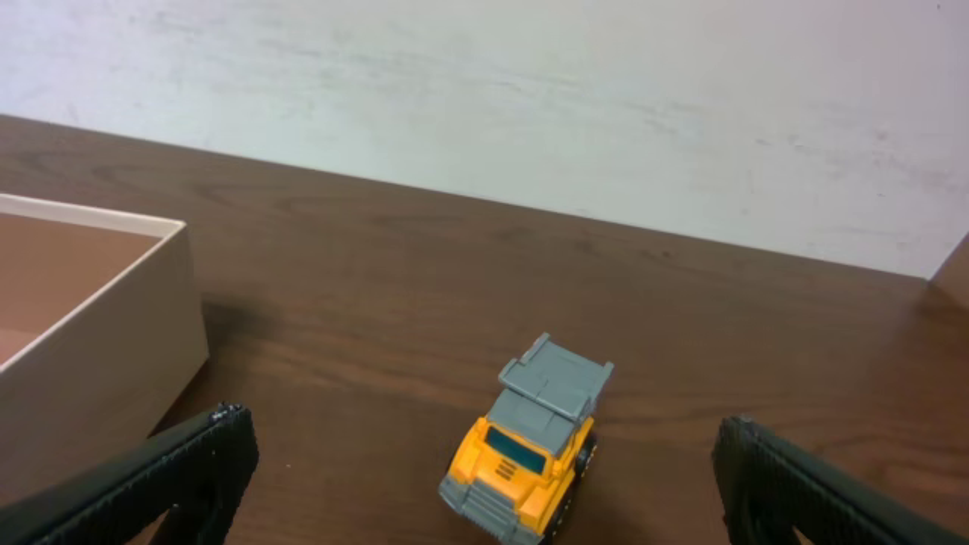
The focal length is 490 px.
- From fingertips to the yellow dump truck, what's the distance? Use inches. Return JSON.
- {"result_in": 5.9}
